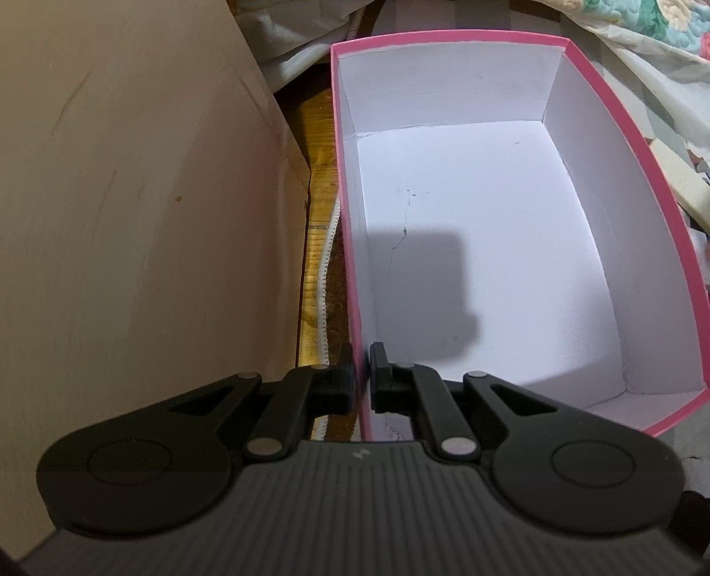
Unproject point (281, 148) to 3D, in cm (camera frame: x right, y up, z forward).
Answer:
(-5.5, 9.2, 22.3)

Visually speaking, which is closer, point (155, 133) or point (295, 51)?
point (155, 133)

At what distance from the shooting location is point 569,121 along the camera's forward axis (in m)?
0.216

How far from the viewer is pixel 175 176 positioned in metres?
0.114

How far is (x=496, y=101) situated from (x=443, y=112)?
51 mm

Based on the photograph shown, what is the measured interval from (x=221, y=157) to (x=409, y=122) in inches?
7.22

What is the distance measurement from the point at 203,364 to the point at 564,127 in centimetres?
31.7

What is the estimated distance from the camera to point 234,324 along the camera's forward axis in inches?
6.27

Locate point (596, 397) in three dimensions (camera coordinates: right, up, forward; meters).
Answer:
(0.181, -0.092, 0.190)

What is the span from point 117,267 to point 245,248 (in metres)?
0.091

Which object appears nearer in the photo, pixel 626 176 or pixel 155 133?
pixel 155 133

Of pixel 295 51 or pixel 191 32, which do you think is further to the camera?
pixel 295 51

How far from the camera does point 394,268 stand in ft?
0.774

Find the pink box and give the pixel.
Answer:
(630, 146)

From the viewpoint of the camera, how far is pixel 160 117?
0.330 ft

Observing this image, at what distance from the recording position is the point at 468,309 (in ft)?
0.727

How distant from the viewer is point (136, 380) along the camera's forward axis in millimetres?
89

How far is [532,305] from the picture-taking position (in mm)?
217
